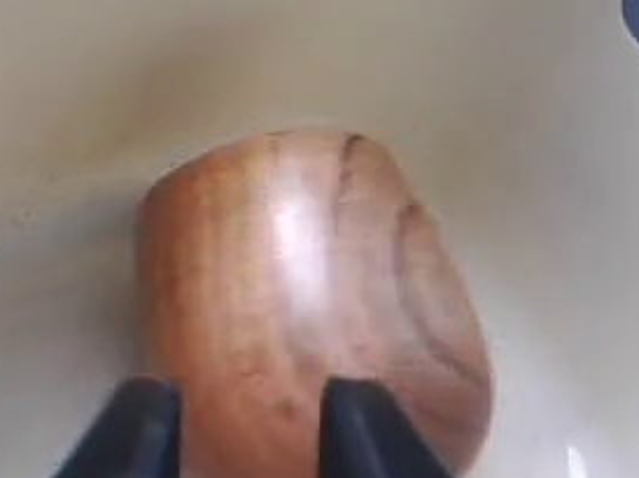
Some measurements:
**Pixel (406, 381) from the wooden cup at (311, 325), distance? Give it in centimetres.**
Around 2.4 cm.

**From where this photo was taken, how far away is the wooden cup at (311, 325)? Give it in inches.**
About 10.2 in.

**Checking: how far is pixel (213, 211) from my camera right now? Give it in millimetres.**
Pixel (213, 211) sits about 277 mm away.

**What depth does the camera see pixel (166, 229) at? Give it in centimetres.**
That's 28.4 cm.

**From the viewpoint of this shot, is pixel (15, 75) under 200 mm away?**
No

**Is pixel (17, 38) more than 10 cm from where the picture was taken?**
Yes

